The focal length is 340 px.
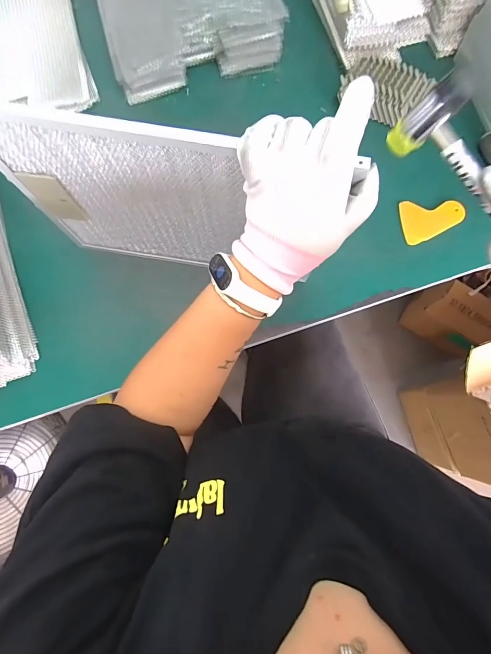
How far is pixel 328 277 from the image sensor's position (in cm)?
52.9

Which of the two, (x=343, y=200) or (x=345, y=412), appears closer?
(x=343, y=200)

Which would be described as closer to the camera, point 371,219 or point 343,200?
point 343,200

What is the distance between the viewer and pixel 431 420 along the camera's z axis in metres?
1.015

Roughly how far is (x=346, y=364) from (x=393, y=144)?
421 mm

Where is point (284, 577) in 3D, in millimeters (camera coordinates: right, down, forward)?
(24, 153, 208)

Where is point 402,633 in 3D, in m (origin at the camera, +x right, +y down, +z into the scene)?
(0.085, 0.167, 0.185)

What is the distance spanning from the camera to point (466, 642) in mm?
171

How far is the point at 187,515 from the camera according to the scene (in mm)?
253

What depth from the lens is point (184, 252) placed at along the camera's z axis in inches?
19.66

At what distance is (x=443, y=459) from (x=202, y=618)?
3.408 ft

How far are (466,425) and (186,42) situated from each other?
3.340 ft

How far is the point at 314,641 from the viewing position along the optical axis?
0.191 metres

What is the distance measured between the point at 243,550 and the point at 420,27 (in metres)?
0.809

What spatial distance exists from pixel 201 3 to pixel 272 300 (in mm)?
530

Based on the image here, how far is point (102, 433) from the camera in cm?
29.4

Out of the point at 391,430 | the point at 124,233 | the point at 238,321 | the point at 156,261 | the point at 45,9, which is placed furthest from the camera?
the point at 391,430

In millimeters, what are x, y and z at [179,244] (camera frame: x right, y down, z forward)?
(-96, -119, 494)

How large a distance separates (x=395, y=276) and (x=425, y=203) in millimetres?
127

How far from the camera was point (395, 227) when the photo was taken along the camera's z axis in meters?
0.529

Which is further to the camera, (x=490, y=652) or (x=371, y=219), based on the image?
(x=371, y=219)

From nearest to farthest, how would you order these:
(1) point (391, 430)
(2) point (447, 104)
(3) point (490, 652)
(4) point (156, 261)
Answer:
(3) point (490, 652) → (2) point (447, 104) → (4) point (156, 261) → (1) point (391, 430)

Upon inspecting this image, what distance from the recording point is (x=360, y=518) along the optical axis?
236 millimetres
